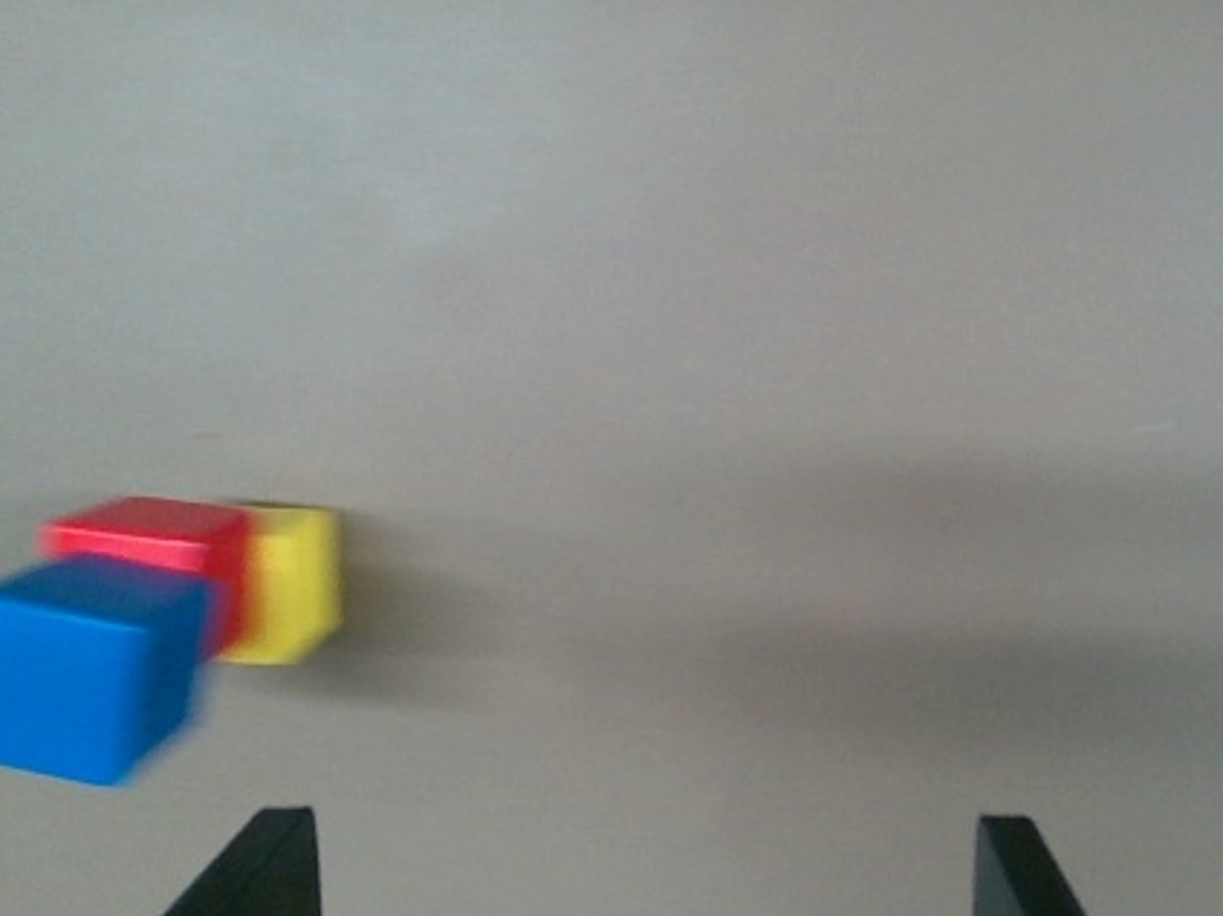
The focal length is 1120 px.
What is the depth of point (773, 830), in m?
0.470
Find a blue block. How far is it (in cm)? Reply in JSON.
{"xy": [85, 648], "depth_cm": 30.0}
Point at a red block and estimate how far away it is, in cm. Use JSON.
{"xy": [189, 536], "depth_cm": 35.3}
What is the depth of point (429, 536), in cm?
45.0
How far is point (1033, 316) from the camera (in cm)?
43.9
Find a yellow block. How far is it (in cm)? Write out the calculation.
Position in the image: (293, 614)
Edges: (276, 664), (300, 507)
Size in pixels = √((300 − 276)² + (664 − 507)²) = 159 px
True size ≈ 5.8 cm
Depth = focal length × true size ÷ size in pixels = 1120 × 5.8 ÷ 159 = 40.9 cm
